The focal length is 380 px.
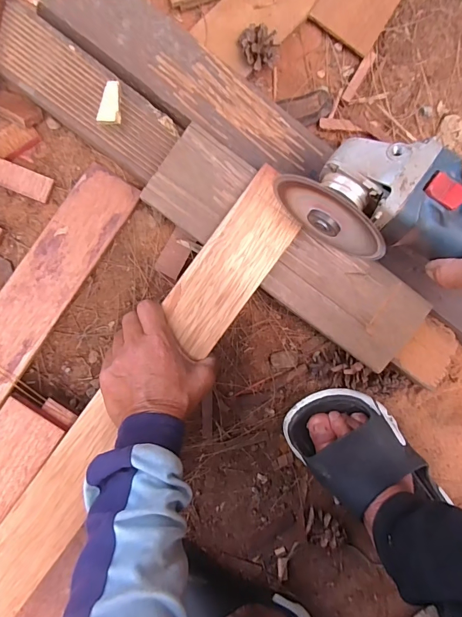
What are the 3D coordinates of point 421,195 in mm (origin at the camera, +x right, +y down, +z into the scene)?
(138, -82, 274)

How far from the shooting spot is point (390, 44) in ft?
1.442

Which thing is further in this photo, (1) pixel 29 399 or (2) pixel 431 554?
(1) pixel 29 399

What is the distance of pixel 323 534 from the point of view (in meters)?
0.438

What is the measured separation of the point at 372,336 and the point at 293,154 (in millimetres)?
205

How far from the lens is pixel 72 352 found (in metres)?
0.431

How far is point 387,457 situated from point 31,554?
14.93 inches

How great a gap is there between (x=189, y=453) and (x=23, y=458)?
0.568 feet

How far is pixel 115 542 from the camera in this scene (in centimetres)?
25.1

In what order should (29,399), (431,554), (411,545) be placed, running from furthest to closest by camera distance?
(29,399)
(411,545)
(431,554)

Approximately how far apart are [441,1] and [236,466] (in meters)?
0.591

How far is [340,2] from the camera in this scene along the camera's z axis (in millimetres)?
427

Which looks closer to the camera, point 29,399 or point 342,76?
point 29,399

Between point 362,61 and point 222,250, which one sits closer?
point 222,250

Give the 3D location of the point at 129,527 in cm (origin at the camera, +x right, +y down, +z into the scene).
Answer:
(-6.9, 14.9, 25.7)

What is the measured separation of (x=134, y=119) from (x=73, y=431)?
317 millimetres

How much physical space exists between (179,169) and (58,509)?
35.5 cm

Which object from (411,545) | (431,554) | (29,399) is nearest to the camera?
(431,554)

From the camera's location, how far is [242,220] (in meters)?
0.365

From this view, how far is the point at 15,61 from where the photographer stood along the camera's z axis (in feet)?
1.232

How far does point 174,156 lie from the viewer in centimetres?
36.9

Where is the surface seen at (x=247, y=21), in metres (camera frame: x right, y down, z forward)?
(0.019, -0.322, 0.425)

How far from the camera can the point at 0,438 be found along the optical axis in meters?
0.378
